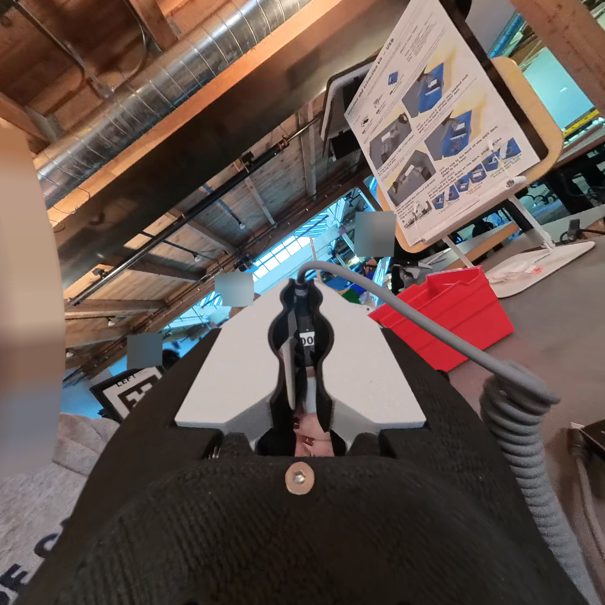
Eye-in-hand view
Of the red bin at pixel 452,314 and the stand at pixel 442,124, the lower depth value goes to the red bin.
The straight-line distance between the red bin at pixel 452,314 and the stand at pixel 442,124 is 0.44 metres.
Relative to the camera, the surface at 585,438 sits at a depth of 0.16 metres.
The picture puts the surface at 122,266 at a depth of 3.78 metres.
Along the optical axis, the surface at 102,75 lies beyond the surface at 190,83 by 0.29 metres.
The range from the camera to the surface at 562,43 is 1.90 metres.
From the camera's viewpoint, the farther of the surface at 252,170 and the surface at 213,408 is the surface at 252,170.
